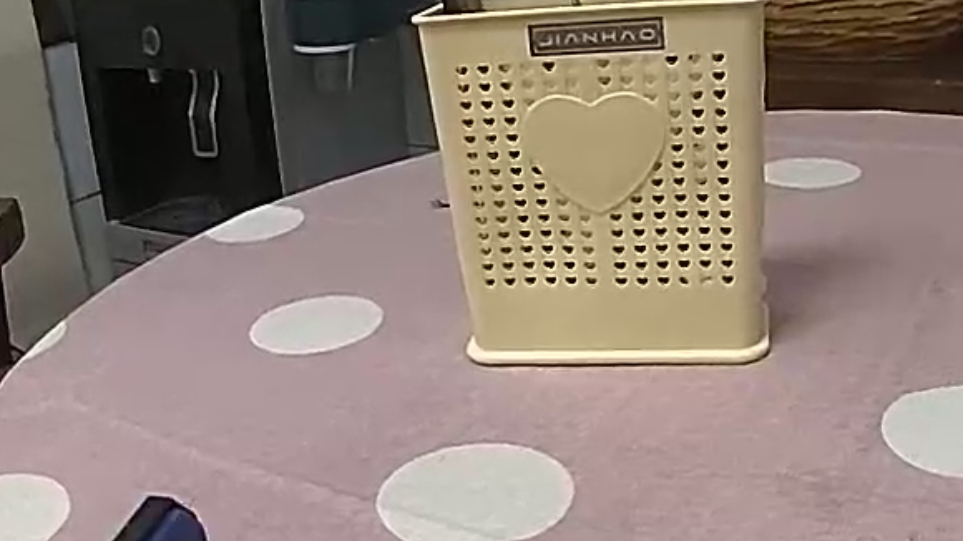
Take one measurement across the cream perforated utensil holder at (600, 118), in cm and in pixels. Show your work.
Actual span: about 13.0 cm
Edges: (445, 176), (761, 173)
Apparent span = sqrt((761 - 445)^2 + (176 - 173)^2) = 316 px
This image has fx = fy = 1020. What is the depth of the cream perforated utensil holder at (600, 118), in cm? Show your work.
Distance from the camera = focal length * actual span / apparent span = 1020 * 13.0 / 316 = 42.0 cm
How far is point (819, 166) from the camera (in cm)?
69.8
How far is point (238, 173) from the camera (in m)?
1.11
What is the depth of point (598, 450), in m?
0.38
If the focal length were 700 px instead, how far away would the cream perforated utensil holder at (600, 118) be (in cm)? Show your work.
Distance from the camera = focal length * actual span / apparent span = 700 * 13.0 / 316 = 28.8 cm
